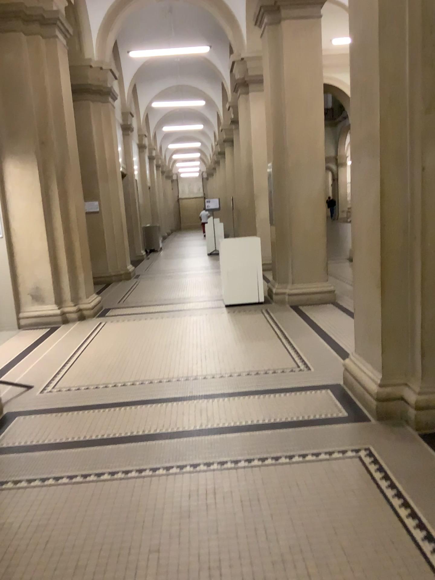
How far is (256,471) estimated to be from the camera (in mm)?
2703

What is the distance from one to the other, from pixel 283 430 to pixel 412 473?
2.79 feet

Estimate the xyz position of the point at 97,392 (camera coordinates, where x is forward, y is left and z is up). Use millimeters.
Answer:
(4078, 1028, -881)

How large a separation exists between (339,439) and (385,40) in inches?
97.1

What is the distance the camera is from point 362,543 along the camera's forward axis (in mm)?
2084

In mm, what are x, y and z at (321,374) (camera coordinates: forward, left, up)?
(4145, -893, -739)

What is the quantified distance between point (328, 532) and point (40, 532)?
1.36 metres

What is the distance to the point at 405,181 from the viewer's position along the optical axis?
3010 mm

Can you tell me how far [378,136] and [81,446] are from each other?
2792 mm

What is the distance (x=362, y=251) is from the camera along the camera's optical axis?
3455 millimetres

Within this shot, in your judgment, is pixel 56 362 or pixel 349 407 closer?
pixel 349 407

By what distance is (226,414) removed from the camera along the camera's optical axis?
347 centimetres

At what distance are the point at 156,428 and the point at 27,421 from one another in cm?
104

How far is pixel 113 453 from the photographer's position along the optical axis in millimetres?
3012

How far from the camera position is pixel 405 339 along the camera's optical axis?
320cm

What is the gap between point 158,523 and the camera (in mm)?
2311

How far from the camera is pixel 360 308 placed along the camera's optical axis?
360 cm

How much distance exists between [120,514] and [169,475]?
387 mm

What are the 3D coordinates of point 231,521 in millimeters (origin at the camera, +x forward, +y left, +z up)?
(2289, -61, -1111)
